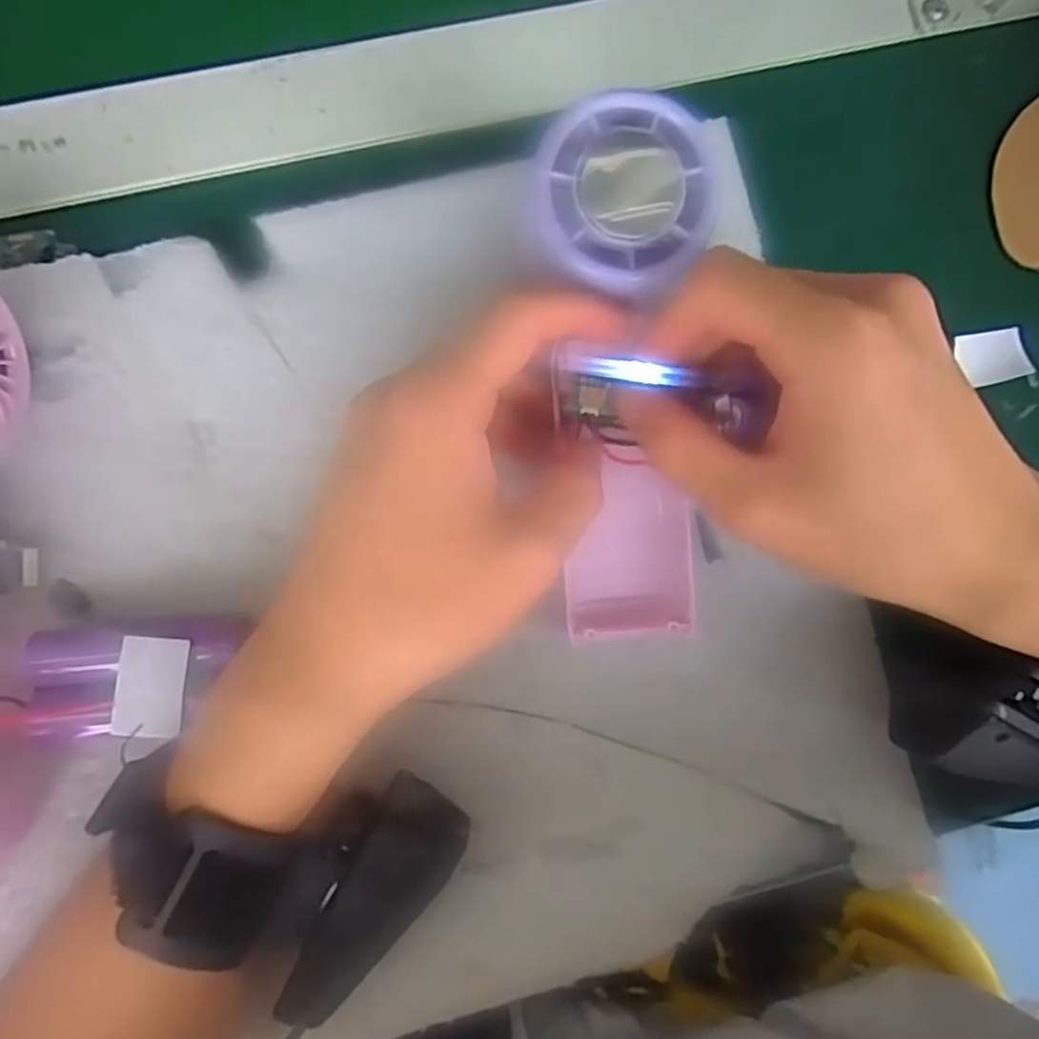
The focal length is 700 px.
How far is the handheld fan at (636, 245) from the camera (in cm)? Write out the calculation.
Opposite edges: (636, 91), (636, 636)
Real size: about 16.8 cm
Size in the image = 636 - 91 = 545 px
Distance from the camera = focal length * real size / size in the image = 700 * 16.8 / 545 = 21.6 cm
